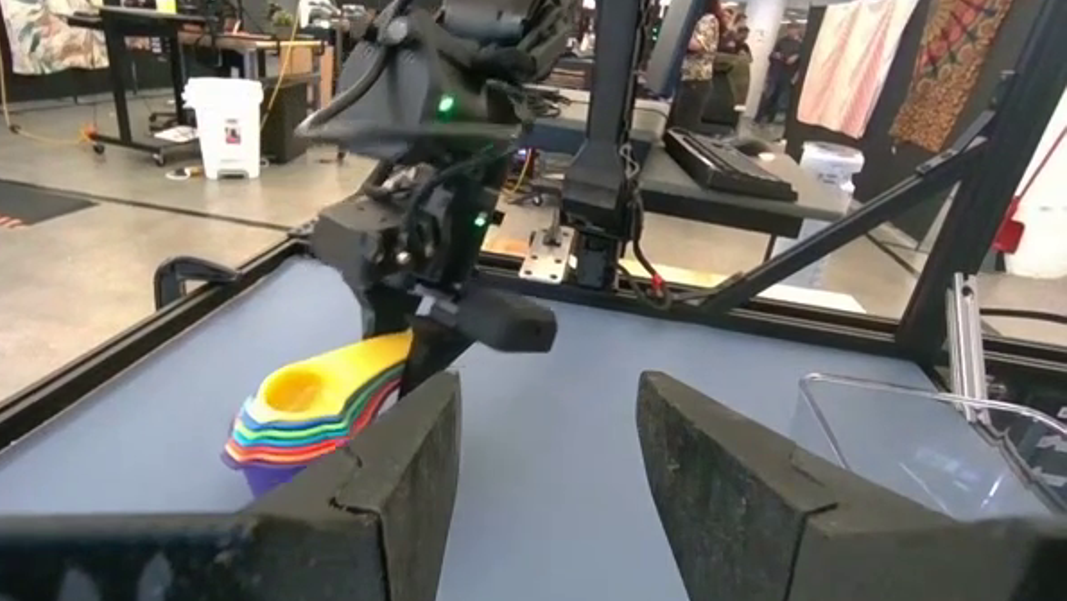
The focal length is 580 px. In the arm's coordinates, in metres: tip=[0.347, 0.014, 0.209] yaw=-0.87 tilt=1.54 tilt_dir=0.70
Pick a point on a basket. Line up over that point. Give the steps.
Basket: pixel (924, 440)
Spot straight below the gripper: below the picture
Error right in the picture ~ 0.325 m
Error up in the picture ~ 0.260 m
Picture right, in the arm's axes = (cos(yaw), sin(yaw)) = (cos(-0.87), sin(-0.87)) = (0.645, -0.764)
Picture up, in the arm's axes = (-sin(yaw), cos(yaw)) = (0.764, 0.645)
Move = error right * picture right + error up * picture up = 0.325 * (0.645, -0.764) + 0.260 * (0.764, 0.645) = (0.408, -0.081) m
Goal = tip + move = (0.347, 0.014) + (0.408, -0.081) = (0.755, -0.067) m
Distance to move = sqrt(0.408**2 + (-0.081)**2) = 0.416 m
Lined up before moving (within 0.02 m)? 0.416 >= 0.02, so no
